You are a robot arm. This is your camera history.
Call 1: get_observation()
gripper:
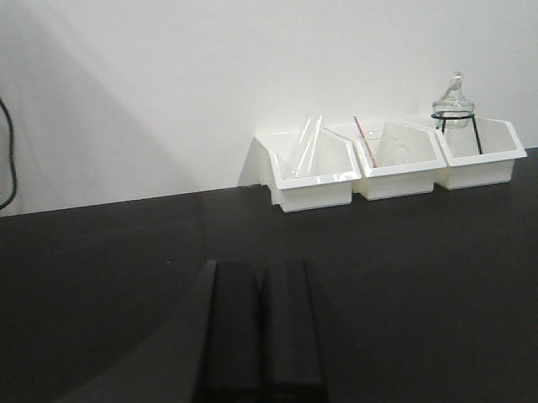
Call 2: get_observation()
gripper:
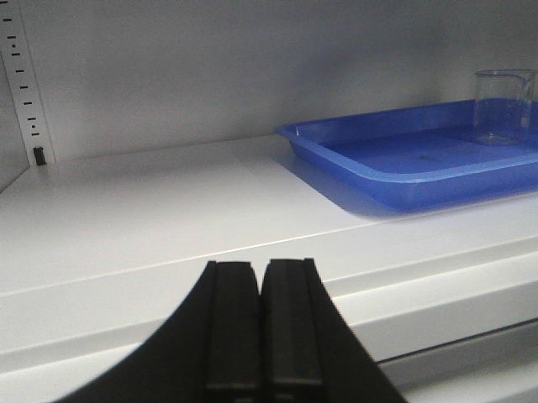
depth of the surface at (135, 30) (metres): 0.54
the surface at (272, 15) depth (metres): 0.58
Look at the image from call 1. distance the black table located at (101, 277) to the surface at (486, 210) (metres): 0.60
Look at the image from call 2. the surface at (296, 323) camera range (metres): 0.09
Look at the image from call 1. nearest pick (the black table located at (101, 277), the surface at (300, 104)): black table located at (101, 277)
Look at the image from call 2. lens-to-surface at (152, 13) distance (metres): 0.54
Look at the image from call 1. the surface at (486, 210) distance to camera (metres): 0.68
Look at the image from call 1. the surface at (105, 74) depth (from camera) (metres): 0.83
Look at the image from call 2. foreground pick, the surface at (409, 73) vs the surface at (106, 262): surface at (106, 262)
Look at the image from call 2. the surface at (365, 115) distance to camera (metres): 0.53
